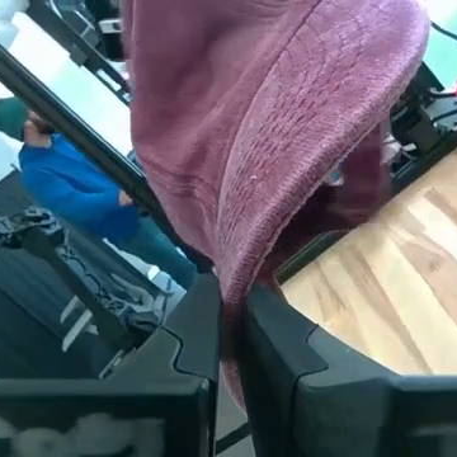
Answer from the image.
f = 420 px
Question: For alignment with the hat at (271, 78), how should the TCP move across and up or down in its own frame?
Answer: right 0.9 centimeters and up 5.4 centimeters

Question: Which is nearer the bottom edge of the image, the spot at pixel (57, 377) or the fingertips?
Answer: the spot at pixel (57, 377)

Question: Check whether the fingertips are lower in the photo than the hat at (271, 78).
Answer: yes

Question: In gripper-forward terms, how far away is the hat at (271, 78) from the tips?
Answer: 1.9 centimeters

